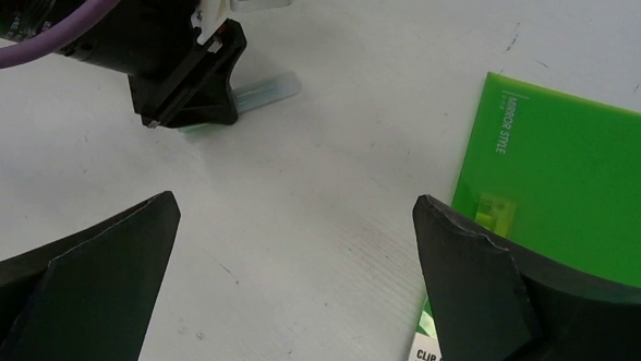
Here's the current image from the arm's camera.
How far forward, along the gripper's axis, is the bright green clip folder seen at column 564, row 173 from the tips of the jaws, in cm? 12.1 cm
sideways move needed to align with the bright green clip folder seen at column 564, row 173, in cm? 20.3 cm right
